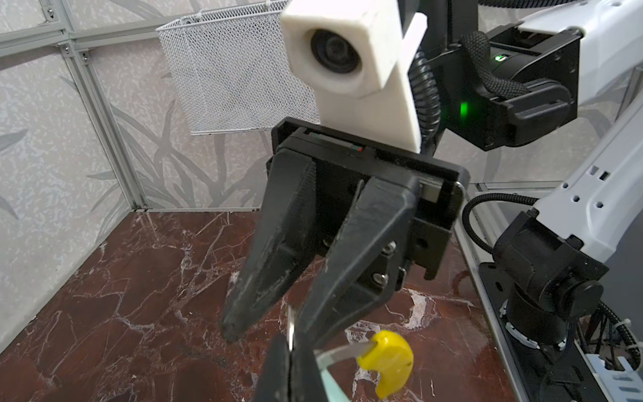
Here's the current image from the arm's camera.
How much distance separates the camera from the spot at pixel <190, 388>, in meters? 0.417 meters
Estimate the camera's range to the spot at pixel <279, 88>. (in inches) 22.4 inches
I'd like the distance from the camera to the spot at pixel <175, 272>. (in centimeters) 57.4 centimeters
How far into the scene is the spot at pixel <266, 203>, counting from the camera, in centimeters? 14.5 centimeters
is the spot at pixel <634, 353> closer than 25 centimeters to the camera no
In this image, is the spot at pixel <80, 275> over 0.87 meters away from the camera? no
